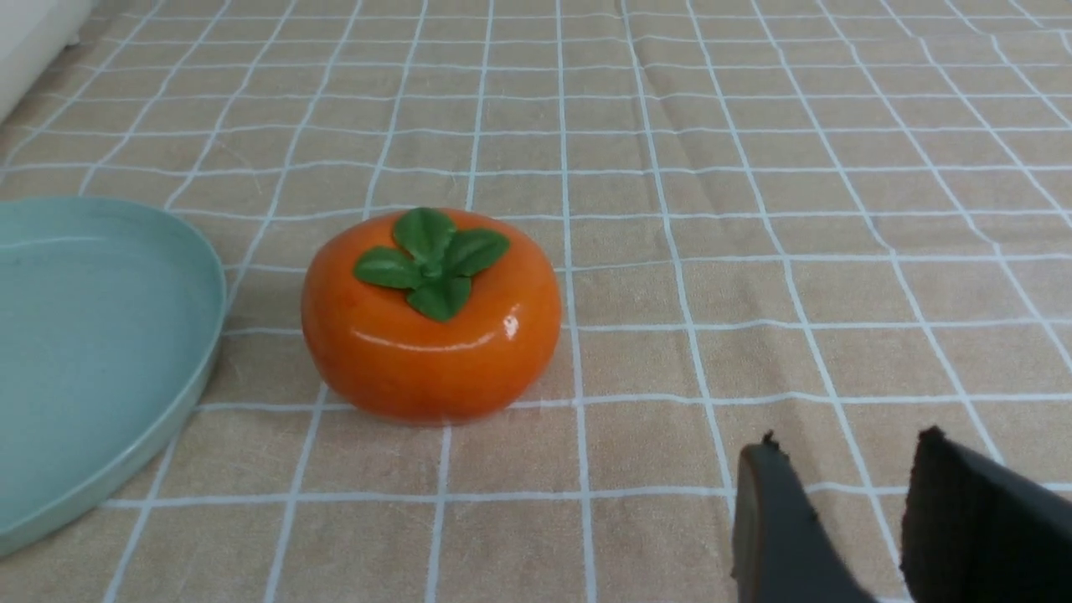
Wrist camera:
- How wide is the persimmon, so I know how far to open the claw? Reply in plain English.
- I'd put it at 8.6cm.
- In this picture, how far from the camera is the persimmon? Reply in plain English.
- It's roughly 24.4cm from the lens.
